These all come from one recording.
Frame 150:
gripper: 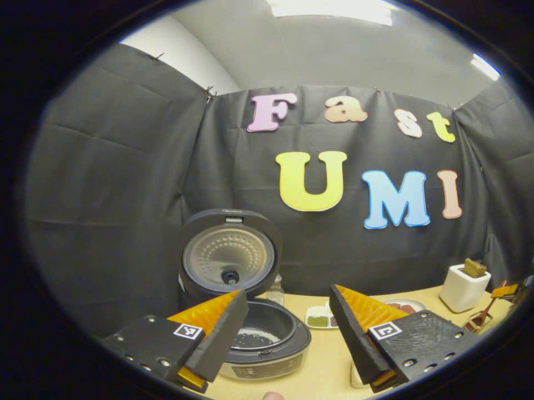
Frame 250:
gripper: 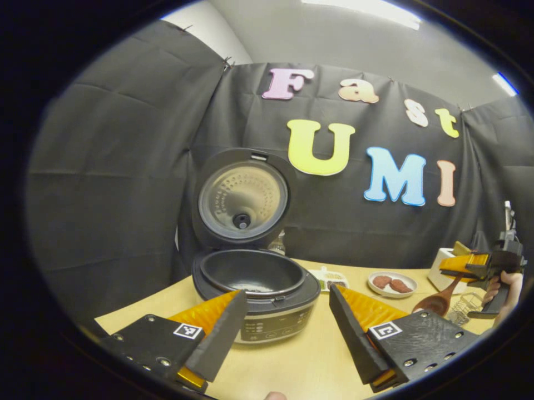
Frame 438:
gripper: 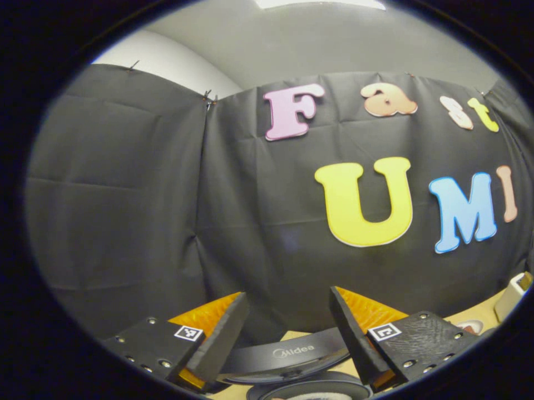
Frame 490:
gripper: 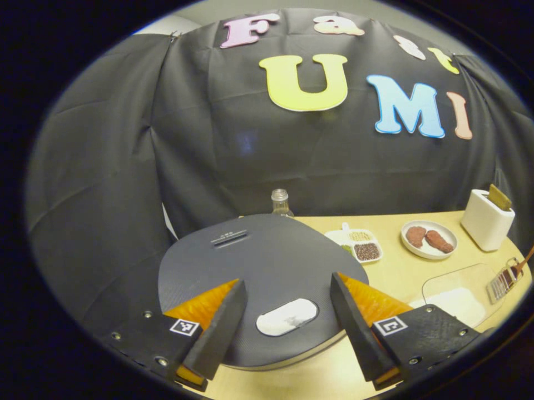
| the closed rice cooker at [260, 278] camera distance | 166mm |
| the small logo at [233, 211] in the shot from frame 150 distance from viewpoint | 347mm |
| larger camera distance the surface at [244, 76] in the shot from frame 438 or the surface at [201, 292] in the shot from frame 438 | the surface at [244, 76] in the shot from frame 438 |
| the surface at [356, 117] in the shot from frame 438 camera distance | 600mm |
